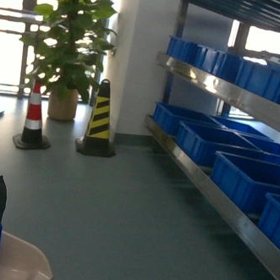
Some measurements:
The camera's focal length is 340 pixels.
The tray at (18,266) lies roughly 13.1 inches from the fingertips.
